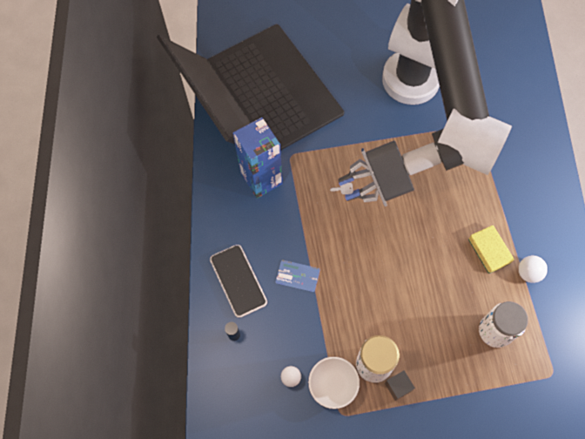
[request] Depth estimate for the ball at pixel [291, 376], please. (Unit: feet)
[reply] Depth: 4.4 feet.
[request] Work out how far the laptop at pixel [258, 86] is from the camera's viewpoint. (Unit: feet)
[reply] I'd say 5.3 feet.
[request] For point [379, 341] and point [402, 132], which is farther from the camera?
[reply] The more distant is point [402, 132].
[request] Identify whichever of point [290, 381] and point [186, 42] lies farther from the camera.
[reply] Probably point [186, 42].
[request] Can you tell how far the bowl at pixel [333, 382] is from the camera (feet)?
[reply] Roughly 4.4 feet from the viewpoint.
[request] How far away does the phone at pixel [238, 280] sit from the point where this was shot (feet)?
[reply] Approximately 4.7 feet.
